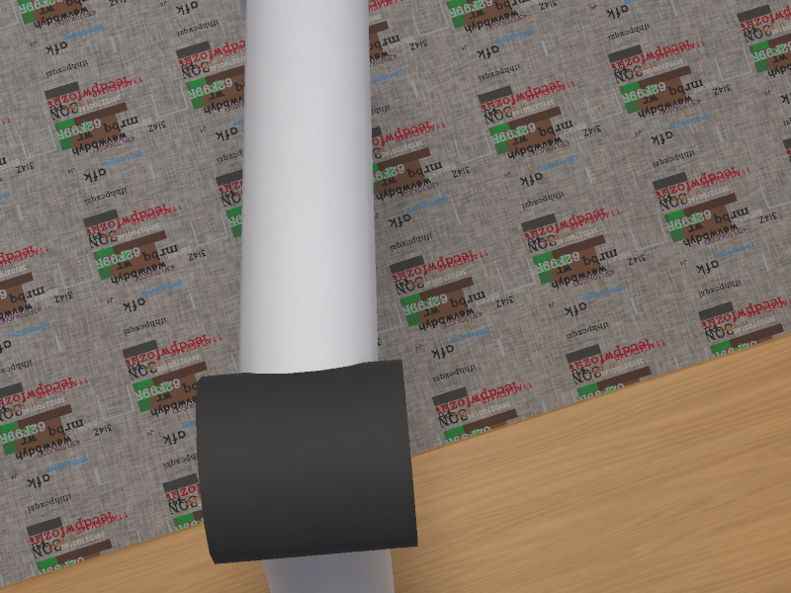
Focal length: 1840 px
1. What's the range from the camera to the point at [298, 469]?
approximately 0.7 metres
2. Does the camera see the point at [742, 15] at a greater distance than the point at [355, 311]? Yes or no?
yes
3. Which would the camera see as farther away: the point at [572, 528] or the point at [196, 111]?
the point at [196, 111]
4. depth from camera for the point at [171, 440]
approximately 2.2 metres
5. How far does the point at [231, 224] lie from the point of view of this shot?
approximately 2.2 metres
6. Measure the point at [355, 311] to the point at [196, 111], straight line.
approximately 1.5 metres
